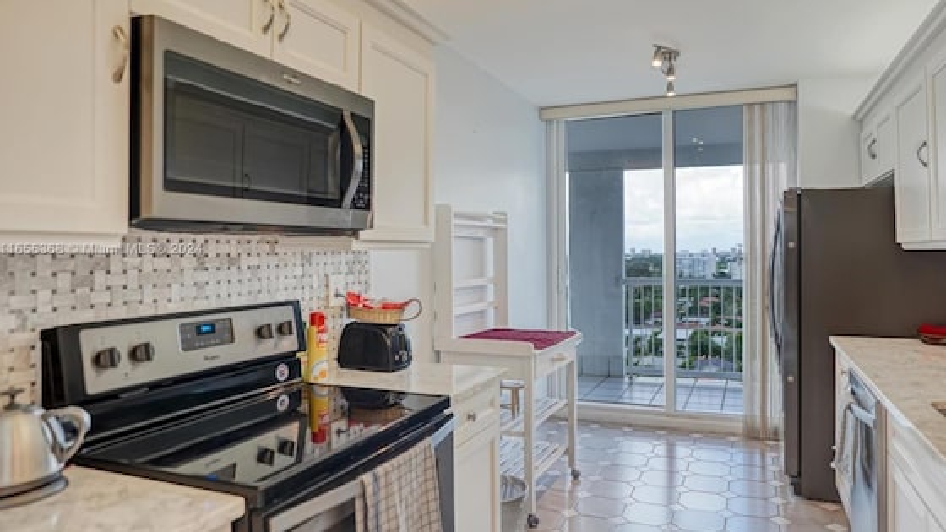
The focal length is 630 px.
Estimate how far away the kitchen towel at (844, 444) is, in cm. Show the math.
Edge pixels: (849, 404), (840, 474)
Physical size ≈ 29.5 cm
Apparent size = sqrt((849 - 840)^2 + (474 - 404)^2) = 71 px
Depth = focal length * physical size / apparent size = 630 * 29.5 / 71 = 261.8 cm
